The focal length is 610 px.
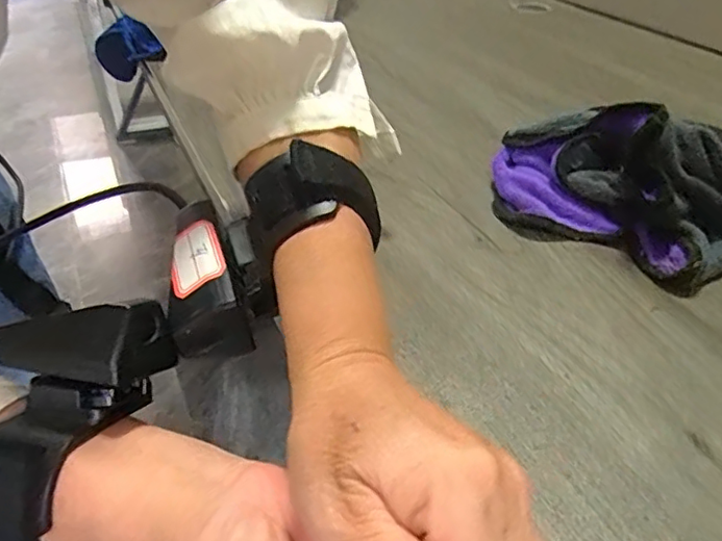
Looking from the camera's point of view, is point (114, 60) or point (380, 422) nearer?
point (380, 422)

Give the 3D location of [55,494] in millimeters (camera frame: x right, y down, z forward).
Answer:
(-103, 76, 207)

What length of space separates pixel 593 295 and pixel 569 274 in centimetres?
2.1

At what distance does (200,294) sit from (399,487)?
0.125m

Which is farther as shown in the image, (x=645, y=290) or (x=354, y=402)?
(x=645, y=290)

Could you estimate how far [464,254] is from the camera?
334mm

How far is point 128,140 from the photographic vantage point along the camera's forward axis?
2.262m

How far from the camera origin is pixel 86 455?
21.8 centimetres

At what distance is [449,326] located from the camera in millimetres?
287

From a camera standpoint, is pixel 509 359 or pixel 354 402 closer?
pixel 354 402

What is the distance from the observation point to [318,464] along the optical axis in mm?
163

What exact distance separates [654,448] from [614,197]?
16.5cm

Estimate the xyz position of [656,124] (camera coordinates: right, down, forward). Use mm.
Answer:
(165, -82, 335)

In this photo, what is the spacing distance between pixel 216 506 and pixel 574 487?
0.124m

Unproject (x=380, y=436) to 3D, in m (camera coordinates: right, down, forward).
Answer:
(0.005, 0.043, 0.157)

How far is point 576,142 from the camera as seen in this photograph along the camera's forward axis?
1.196 feet

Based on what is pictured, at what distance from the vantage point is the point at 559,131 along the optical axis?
37.6cm

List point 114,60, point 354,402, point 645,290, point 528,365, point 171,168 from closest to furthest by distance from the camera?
point 354,402 < point 528,365 < point 645,290 < point 114,60 < point 171,168

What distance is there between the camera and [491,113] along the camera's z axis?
50.6cm

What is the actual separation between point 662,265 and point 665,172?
0.052 metres

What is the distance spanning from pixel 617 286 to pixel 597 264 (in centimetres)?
2.0

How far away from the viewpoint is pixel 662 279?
31.4cm

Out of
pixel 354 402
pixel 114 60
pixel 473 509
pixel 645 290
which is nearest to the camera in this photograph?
pixel 473 509
